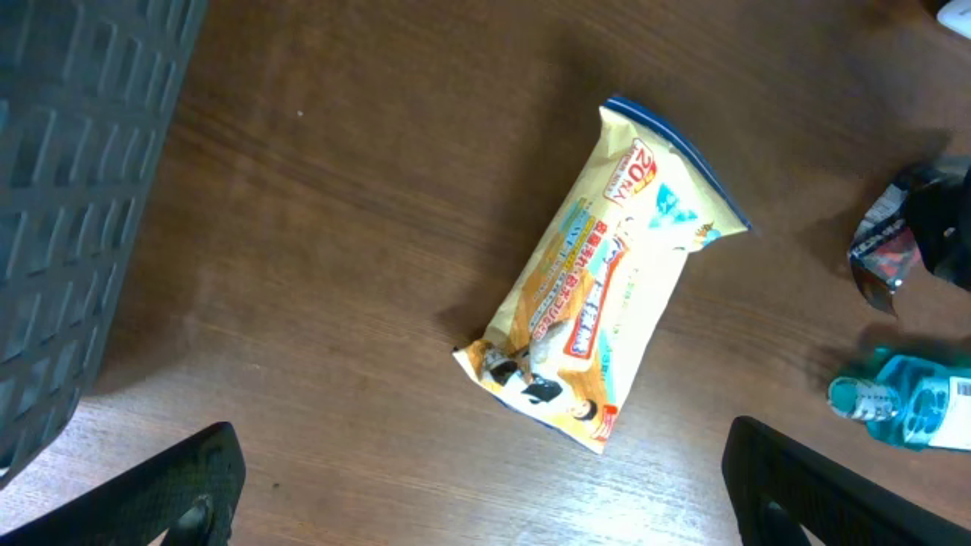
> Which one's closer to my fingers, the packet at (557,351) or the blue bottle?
packet
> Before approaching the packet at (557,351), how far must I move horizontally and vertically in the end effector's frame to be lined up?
1.7 inches right; 3.9 inches down
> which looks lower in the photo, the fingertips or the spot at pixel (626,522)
the spot at pixel (626,522)
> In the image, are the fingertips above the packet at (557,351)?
no
